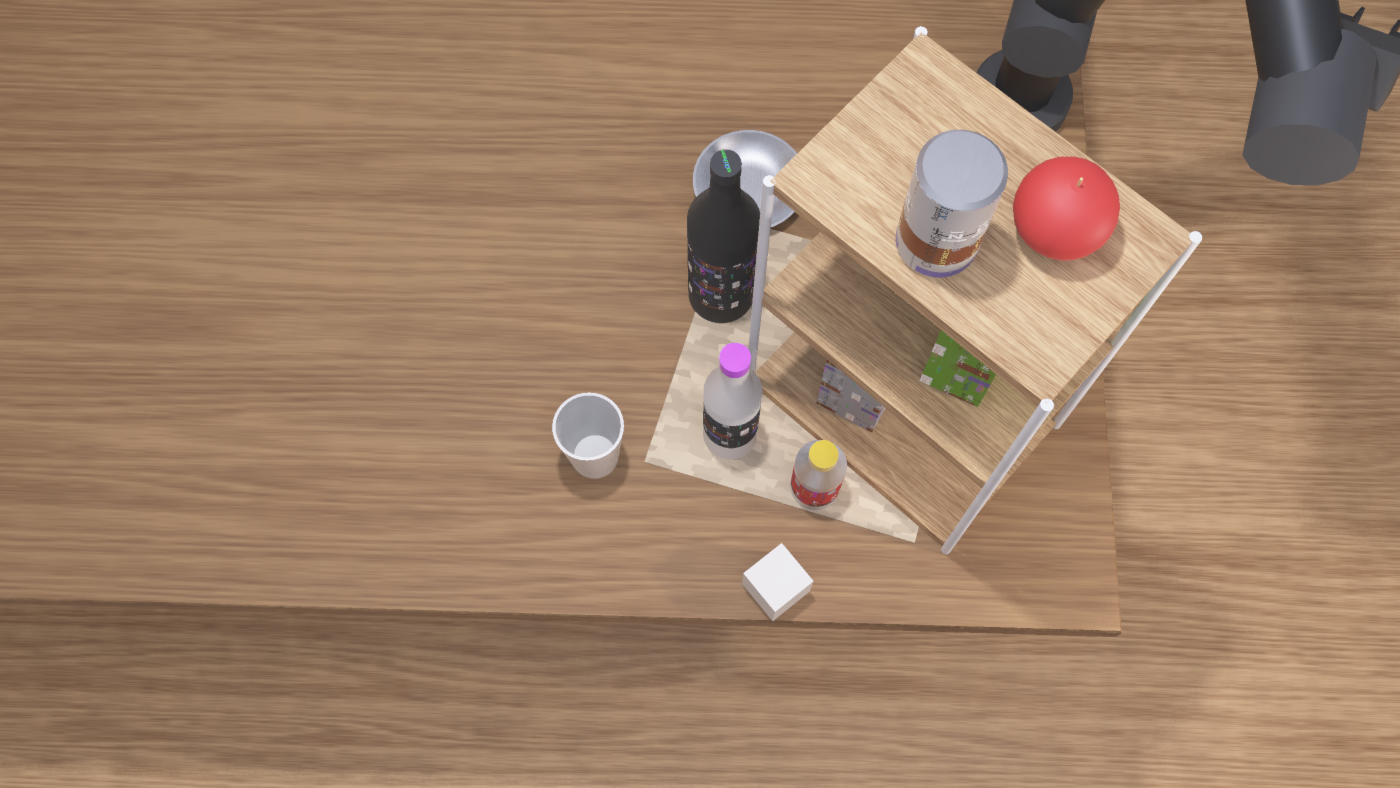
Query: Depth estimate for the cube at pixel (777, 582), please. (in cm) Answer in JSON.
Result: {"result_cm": 145}
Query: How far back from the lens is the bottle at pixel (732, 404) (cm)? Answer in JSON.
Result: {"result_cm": 140}
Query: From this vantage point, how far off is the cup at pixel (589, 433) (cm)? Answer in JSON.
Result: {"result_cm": 155}
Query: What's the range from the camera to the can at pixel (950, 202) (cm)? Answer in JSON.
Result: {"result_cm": 100}
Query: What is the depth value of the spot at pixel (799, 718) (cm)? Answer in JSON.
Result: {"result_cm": 206}
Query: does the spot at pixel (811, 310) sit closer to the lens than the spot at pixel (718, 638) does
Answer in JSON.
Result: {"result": true}
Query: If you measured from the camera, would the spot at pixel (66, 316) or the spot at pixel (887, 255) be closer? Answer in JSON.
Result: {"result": "spot at pixel (887, 255)"}
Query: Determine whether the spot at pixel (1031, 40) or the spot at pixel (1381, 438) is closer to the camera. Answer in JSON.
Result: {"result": "spot at pixel (1031, 40)"}
